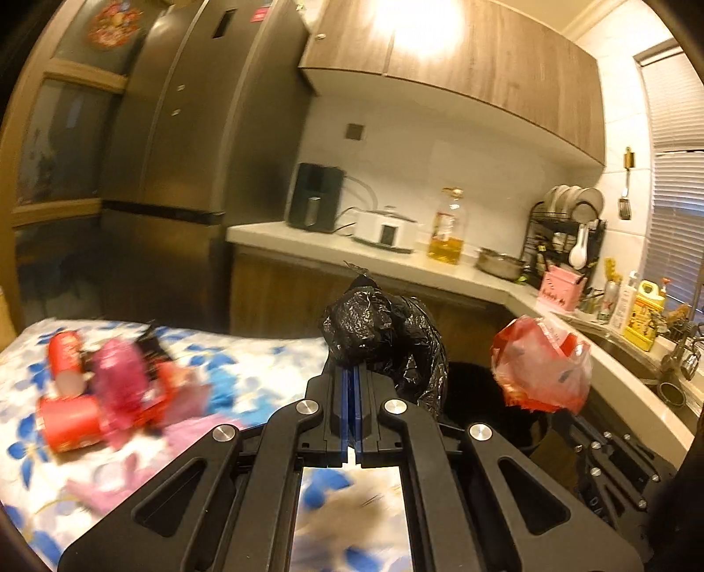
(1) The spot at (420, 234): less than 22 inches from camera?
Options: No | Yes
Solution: No
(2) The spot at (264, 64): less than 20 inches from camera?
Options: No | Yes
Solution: No
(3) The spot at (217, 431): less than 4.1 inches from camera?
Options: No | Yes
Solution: Yes
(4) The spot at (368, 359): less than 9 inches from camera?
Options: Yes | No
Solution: Yes
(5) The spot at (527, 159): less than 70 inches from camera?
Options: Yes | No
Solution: Yes
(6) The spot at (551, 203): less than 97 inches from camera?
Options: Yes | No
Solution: Yes
